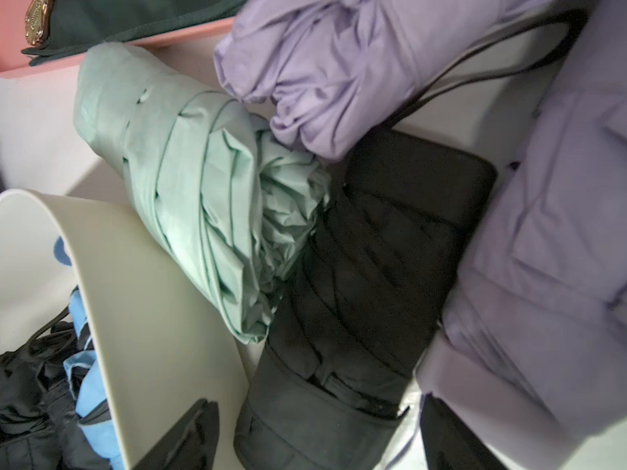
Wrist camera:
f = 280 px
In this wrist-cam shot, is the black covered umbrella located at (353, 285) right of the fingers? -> yes
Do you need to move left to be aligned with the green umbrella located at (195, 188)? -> yes
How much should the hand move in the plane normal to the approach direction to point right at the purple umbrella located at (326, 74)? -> Go 0.2 centimeters to the right and 9.4 centimeters up.
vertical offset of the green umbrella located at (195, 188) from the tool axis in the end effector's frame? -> The gripper's vertical error to the green umbrella located at (195, 188), expressed in its own frame, is 6.0 centimeters up.
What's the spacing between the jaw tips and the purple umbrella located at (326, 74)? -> Distance is 10.1 centimeters.
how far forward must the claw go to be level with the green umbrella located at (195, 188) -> About 4.1 centimeters, forward only.
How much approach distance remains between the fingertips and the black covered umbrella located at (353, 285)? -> That'd be 2.8 centimeters.
